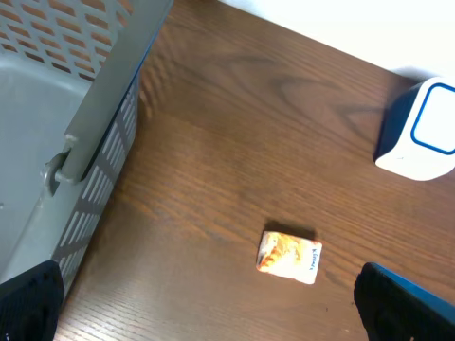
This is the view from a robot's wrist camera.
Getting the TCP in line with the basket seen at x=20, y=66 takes 0.250 m left and 0.018 m up.
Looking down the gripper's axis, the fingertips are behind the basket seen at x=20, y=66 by 0.356 m.
